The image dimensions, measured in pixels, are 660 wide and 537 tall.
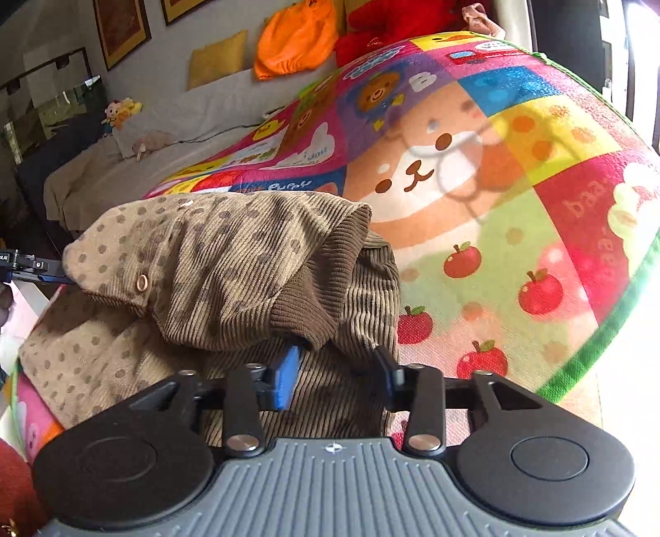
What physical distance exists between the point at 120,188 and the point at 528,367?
57.86 inches

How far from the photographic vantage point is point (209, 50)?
1.178 meters

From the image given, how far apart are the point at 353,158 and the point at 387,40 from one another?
57.0 cm

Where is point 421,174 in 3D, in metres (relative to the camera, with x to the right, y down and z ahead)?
(0.087, -0.106, 0.288)

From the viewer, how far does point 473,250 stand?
0.685ft

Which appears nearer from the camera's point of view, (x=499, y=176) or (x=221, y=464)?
(x=221, y=464)

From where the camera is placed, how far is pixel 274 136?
0.756 meters

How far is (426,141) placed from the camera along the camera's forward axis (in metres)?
0.297

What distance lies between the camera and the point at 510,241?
0.189 meters

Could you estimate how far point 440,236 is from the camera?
238 mm

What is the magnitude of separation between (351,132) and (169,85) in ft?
5.725

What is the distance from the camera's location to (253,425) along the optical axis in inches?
2.47

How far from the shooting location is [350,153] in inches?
16.41

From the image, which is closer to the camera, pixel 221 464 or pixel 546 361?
pixel 221 464

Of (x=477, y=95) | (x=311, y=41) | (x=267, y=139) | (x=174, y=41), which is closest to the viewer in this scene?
(x=477, y=95)

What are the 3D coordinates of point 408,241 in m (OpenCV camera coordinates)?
(0.063, -0.033, 0.257)

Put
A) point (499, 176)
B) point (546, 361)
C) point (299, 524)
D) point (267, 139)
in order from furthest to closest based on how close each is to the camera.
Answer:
point (267, 139) → point (499, 176) → point (546, 361) → point (299, 524)

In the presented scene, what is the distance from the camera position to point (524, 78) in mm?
236

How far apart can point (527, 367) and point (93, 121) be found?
270.8 centimetres

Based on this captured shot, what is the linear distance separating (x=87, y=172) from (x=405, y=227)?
221.3cm

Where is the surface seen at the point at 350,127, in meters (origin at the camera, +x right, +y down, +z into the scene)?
(0.025, -0.238, 0.437)

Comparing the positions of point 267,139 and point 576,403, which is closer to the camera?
point 576,403

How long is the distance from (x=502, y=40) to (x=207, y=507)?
0.613m
